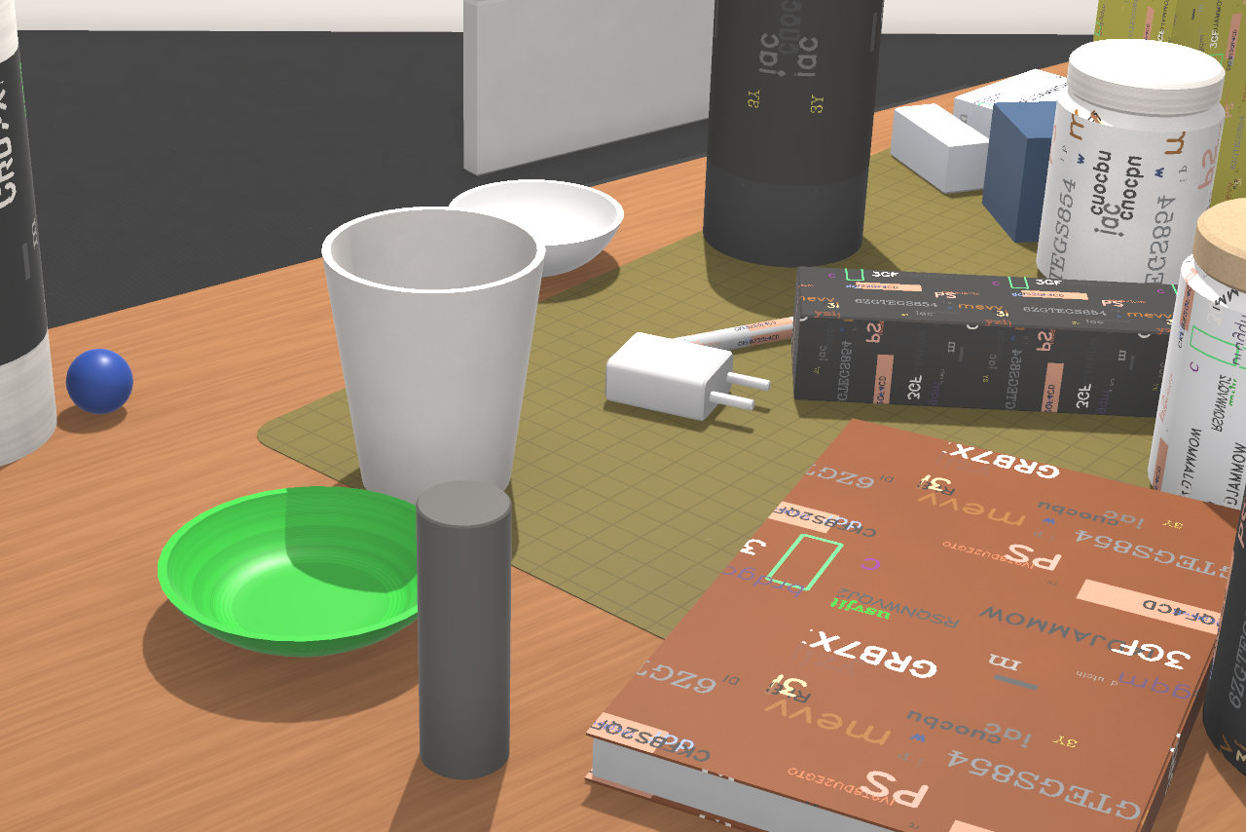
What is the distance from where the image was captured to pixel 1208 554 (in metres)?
0.72

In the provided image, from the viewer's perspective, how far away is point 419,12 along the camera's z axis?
11.825 ft

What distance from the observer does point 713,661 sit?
65.2 cm

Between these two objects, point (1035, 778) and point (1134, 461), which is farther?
point (1134, 461)

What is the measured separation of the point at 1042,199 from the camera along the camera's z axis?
999mm

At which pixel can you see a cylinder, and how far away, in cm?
(463, 627), 59.8 cm

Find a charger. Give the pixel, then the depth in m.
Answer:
(676,377), 0.826 m

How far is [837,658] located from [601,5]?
2.48m

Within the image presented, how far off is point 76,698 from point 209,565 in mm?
71

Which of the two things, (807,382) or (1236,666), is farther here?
(807,382)

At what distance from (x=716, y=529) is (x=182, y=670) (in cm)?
19.9

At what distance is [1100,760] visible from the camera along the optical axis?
2.009 feet

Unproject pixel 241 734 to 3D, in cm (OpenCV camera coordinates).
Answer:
(-11.6, 9.6, 64.0)

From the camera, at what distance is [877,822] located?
1.914ft

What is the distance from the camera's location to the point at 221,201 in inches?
114.26

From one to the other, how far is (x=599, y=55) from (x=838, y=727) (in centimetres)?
252.8

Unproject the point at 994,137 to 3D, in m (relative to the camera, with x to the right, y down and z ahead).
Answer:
(0.181, -0.135, 1.028)

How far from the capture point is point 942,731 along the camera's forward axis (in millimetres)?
623

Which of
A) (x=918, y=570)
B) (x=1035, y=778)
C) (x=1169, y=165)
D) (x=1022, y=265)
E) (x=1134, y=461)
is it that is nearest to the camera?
(x=1035, y=778)
